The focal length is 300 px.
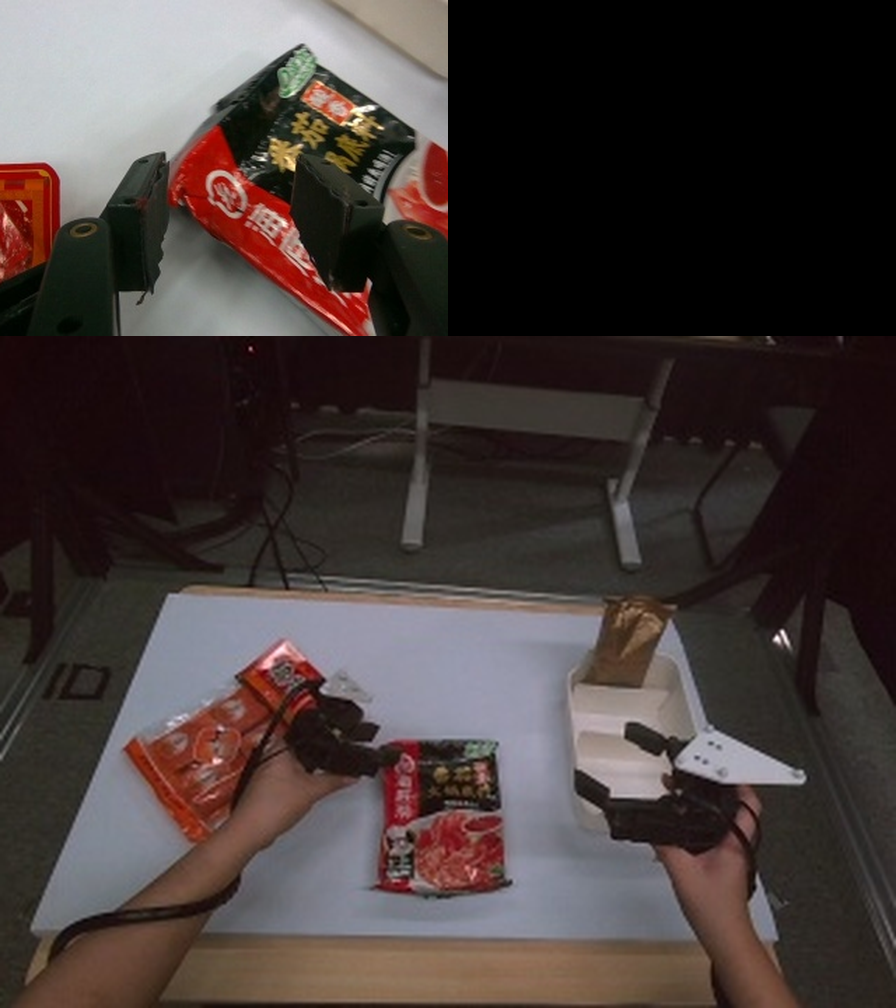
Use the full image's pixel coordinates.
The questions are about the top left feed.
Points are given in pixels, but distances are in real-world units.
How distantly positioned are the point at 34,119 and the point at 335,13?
261 millimetres

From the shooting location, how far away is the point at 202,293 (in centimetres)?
15.0

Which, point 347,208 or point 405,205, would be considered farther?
point 405,205

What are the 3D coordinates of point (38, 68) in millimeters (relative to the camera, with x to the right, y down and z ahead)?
(-120, -65, 188)

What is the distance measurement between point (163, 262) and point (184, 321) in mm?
29

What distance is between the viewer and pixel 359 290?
81mm

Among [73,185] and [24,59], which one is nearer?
[73,185]

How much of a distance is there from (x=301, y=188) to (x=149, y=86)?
0.140m

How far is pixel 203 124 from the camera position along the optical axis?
178mm

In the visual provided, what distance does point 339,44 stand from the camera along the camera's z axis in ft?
0.856

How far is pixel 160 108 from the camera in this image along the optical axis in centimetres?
19.4

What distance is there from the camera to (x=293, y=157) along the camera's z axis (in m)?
0.176

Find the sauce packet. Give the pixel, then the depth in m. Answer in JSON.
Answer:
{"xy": [257, 202], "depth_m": 0.156}

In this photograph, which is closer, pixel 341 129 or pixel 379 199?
pixel 379 199

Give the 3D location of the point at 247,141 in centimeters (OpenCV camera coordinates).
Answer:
(1.2, -1.4, 16.9)

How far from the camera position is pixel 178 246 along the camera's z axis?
158 mm

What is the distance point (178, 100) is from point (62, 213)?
100 millimetres

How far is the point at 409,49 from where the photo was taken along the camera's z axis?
262mm
